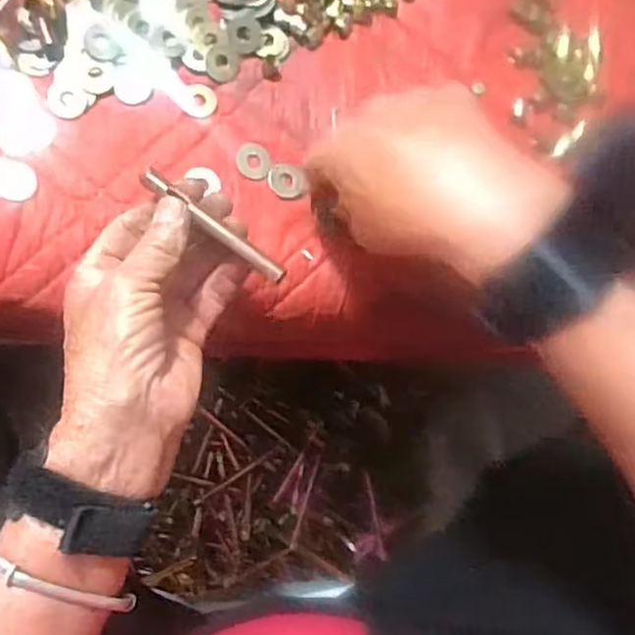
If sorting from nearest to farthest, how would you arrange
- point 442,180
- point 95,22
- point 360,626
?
point 442,180, point 360,626, point 95,22

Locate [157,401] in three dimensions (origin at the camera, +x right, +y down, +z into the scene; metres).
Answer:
(-0.073, 0.038, 0.309)

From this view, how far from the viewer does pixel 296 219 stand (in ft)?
1.40

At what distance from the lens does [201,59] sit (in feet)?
1.43

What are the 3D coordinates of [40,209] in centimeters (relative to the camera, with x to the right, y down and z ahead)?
(-15.8, -6.1, 39.6)

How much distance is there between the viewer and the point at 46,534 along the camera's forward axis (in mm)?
283

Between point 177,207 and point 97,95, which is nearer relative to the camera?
point 177,207

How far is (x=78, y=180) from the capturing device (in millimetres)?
405

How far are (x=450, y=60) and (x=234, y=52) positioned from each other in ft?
0.46

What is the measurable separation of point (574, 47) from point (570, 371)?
28.4 centimetres

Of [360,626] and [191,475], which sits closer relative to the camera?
[360,626]

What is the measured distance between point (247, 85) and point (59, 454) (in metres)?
0.26

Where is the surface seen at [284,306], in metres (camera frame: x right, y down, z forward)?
(-0.020, -0.006, 0.420)

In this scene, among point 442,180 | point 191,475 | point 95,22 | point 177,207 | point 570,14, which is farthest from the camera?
point 191,475

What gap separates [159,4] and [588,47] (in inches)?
10.97

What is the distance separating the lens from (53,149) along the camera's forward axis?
1.330ft

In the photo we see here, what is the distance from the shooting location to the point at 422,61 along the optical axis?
1.535 ft

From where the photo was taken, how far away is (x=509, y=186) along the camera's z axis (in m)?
0.29

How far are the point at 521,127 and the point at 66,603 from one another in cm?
38.4

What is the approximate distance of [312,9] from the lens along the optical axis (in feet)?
1.50

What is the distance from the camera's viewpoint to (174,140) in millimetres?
425

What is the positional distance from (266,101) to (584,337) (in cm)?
25.0

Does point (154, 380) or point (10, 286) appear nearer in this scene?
point (154, 380)
